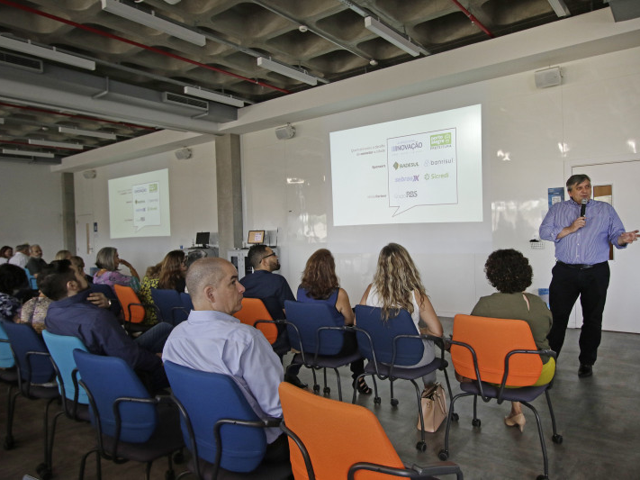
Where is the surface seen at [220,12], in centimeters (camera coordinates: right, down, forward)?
(-111, -253, 497)

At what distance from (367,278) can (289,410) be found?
601 centimetres

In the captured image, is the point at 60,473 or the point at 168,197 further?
the point at 168,197

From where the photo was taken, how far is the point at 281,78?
7.32m

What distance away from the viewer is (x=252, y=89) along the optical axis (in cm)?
784

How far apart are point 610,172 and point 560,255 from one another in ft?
7.21

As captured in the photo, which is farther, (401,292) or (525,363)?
(401,292)

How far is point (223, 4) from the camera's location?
4.79 meters

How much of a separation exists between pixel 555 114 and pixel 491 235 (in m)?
1.69

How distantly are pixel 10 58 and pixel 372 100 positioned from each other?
4.94 meters

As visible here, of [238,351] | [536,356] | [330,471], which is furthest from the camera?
[536,356]

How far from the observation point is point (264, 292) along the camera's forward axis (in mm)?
3464

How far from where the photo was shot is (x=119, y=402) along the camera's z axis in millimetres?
1780

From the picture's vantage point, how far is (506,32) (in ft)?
18.3

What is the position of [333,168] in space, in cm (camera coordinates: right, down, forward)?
(23, -121, 758)

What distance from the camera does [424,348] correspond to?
8.54 feet

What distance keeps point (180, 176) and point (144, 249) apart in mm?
2356

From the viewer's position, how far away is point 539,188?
5581 millimetres

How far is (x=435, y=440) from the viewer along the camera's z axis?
259 centimetres

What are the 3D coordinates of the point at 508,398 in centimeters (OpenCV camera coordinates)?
(96, 81, 224)

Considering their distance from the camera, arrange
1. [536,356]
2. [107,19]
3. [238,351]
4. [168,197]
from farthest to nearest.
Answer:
1. [168,197]
2. [107,19]
3. [536,356]
4. [238,351]

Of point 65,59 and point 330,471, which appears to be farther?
point 65,59

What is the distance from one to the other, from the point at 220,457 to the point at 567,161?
539 centimetres
